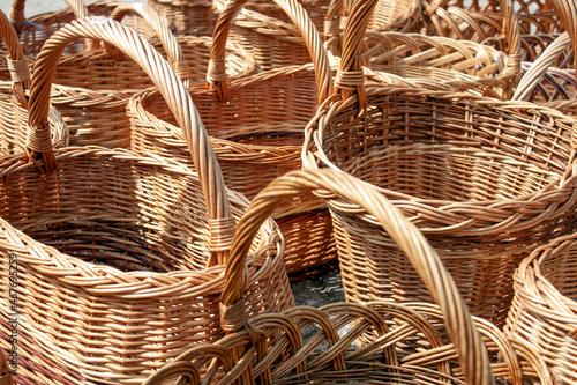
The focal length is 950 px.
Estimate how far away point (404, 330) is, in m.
1.08
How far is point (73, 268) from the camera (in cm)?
103.4
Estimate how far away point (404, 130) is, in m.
1.49
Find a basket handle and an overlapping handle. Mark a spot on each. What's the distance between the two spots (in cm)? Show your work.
Basket handle: at (165, 89), depth ≈ 105.8 cm
Overlapping handle: at (398, 236), depth ≈ 83.0 cm
Offset across the image ≈ 27.8 cm
Depth offset = 105.8 - 83.0 = 22.8 cm
Straight-line distance = √(offset across the image² + depth offset²) = √(27.8² + 22.8²) = 36.0 cm
